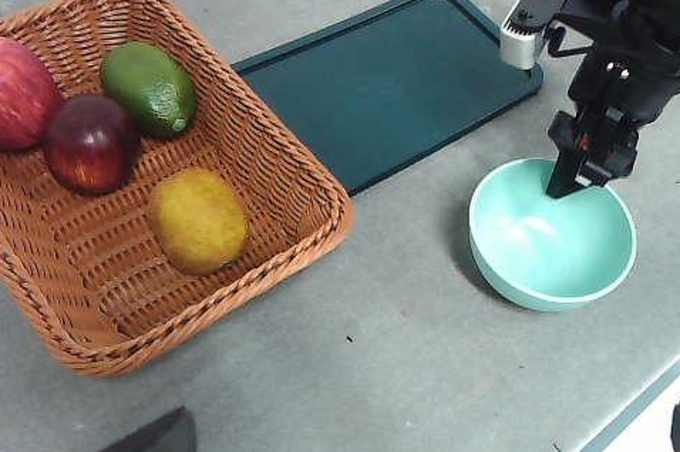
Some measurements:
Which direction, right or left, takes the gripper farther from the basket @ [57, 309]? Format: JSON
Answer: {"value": "right"}
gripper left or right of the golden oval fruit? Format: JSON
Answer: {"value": "right"}
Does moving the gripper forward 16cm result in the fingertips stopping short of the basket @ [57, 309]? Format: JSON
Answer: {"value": true}
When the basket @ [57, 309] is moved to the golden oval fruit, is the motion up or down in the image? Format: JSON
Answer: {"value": "up"}
